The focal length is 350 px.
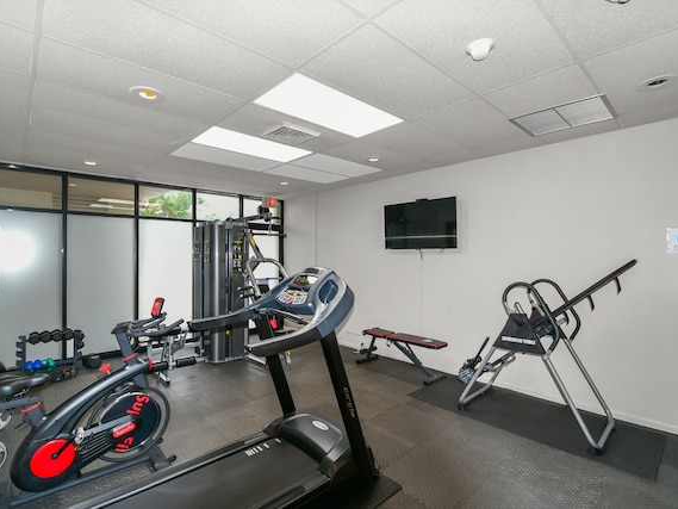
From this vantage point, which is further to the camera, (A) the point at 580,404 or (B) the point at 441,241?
(B) the point at 441,241

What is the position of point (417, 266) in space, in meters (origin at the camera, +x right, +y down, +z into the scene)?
(1.10, 0.17, 4.89)

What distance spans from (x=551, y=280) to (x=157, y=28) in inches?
150

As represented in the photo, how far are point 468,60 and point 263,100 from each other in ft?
4.68

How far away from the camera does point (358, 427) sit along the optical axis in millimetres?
2185

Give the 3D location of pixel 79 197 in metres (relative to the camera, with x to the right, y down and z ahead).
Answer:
(-3.64, -0.80, 4.92)

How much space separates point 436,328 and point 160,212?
4.60 m

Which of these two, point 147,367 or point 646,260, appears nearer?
point 147,367

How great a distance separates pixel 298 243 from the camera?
6943 mm

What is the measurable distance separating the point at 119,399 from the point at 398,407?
96.9 inches

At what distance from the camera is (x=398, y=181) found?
514 cm

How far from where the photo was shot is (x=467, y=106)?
271 cm

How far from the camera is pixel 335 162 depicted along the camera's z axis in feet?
14.2

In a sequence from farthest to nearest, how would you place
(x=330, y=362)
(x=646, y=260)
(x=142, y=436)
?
1. (x=646, y=260)
2. (x=142, y=436)
3. (x=330, y=362)

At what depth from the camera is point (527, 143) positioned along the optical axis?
363 cm

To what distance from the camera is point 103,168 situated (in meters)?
4.63

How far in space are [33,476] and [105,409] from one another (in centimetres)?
53

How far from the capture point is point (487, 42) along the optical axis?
187 cm

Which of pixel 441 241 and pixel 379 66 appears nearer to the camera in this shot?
pixel 379 66

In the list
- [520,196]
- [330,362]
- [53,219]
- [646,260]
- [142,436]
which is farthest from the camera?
[53,219]

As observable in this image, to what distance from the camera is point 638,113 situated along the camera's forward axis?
9.35ft

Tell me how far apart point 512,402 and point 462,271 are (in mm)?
1544

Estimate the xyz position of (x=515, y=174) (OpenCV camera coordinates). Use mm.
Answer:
(1986, -899, 3942)
